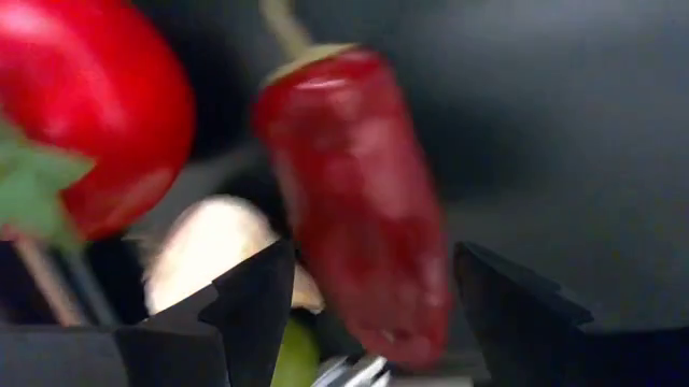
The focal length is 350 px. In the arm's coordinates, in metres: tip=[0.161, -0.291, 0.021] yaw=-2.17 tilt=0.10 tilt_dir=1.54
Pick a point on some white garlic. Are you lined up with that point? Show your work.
White garlic: at (205, 253)
Where the gripper would land: (379, 257)
Error right in the image ≈ -0.055 m
Error up in the image ≈ 0.001 m
Image right, in the arm's axes = (cos(yaw), sin(yaw)) = (cos(-2.17), sin(-2.17)) = (-0.564, -0.826)
Image up, in the arm's axes = (-sin(yaw), cos(yaw)) = (0.826, -0.564)
Move = error right * image right + error up * image up = -0.055 * (-0.564, -0.826) + 0.001 * (0.826, -0.564) = (0.032, 0.045) m
New position = tip + move = (0.161, -0.291) + (0.032, 0.045) = (0.193, -0.246) m
Distance to move = sqrt(0.032^2 + 0.045^2) = 0.055 m
Lined up (within 0.02 m)? 0.055 >= 0.02, so no
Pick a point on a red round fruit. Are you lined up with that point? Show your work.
Red round fruit: at (87, 118)
Where the gripper would land: (379, 257)
Error right in the image ≈ -0.068 m
Error up in the image ≈ 0.045 m
Image right, in the arm's axes = (cos(yaw), sin(yaw)) = (cos(-2.17), sin(-2.17)) = (-0.564, -0.826)
Image up, in the arm's axes = (-sin(yaw), cos(yaw)) = (0.826, -0.564)
Move = error right * image right + error up * image up = -0.068 * (-0.564, -0.826) + 0.045 * (0.826, -0.564) = (0.076, 0.031) m
New position = tip + move = (0.161, -0.291) + (0.076, 0.031) = (0.237, -0.260) m
Distance to move = sqrt(0.076^2 + 0.031^2) = 0.082 m
Lined up (within 0.02 m)? 0.082 >= 0.02, so no
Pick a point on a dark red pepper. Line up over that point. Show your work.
Dark red pepper: at (361, 204)
Where the gripper would land: (379, 257)
Error right in the image ≈ -0.005 m
Error up in the image ≈ 0.020 m
Image right, in the arm's axes = (cos(yaw), sin(yaw)) = (cos(-2.17), sin(-2.17)) = (-0.564, -0.826)
Image up, in the arm's axes = (-sin(yaw), cos(yaw)) = (0.826, -0.564)
Move = error right * image right + error up * image up = -0.005 * (-0.564, -0.826) + 0.020 * (0.826, -0.564) = (0.019, -0.007) m
New position = tip + move = (0.161, -0.291) + (0.019, -0.007) = (0.180, -0.298) m
Distance to move = sqrt(0.019^2 + (-0.007)^2) = 0.02025 m
Lined up to begin with (within 0.02 m)? 0.02025 >= 0.02, so no
